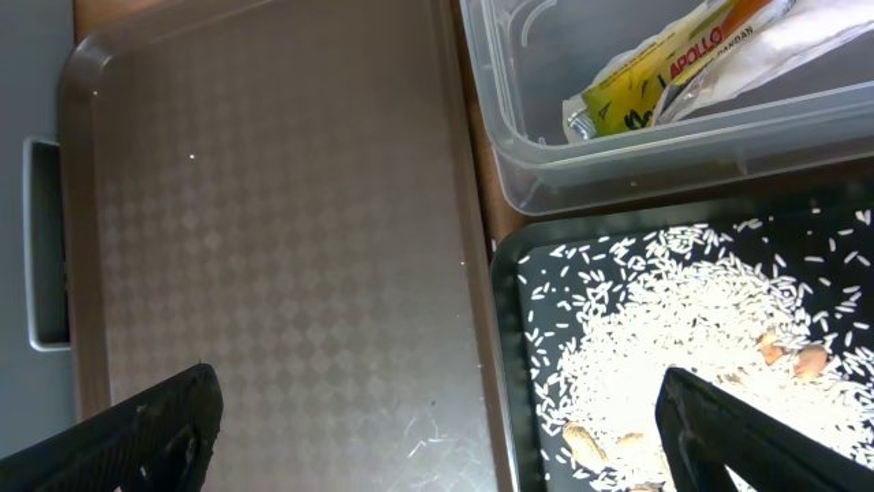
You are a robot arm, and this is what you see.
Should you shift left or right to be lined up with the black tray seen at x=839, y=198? right
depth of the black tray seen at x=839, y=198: 20.9 cm
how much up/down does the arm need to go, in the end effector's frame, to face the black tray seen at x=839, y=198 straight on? up by 0.4 cm
